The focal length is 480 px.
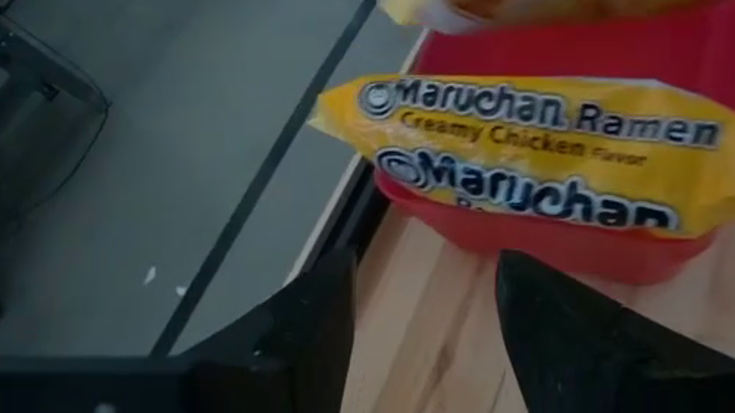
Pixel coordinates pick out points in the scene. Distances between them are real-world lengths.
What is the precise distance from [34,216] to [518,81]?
7.887 ft

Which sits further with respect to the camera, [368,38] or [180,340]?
[368,38]

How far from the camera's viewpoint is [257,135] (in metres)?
1.677

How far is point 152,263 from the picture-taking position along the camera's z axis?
1.606 meters

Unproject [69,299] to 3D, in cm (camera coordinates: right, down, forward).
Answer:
(-103.4, 32.1, 171.1)

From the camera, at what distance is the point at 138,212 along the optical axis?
176.8 cm

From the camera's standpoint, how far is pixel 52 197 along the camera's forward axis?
2.082m

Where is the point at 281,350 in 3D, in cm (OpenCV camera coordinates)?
(-1.1, 1.8, 6.2)

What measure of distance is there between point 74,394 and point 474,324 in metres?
0.197

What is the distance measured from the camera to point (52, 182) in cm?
212.2

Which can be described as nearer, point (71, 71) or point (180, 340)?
point (180, 340)

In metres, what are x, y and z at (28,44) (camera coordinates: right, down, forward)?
(-1.499, -0.718, 2.143)

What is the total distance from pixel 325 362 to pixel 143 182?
1.961 meters

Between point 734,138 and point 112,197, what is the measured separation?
6.792ft

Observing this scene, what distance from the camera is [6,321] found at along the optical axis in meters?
1.801

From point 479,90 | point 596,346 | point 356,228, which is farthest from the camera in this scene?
point 356,228

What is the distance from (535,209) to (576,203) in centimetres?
1.2

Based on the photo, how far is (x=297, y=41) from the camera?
184.3 centimetres

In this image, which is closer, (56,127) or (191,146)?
(191,146)

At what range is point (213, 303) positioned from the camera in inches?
55.32

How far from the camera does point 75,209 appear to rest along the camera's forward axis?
1.959m

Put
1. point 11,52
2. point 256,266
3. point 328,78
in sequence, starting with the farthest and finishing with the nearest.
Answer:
point 11,52, point 328,78, point 256,266

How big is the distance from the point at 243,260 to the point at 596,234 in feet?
4.460
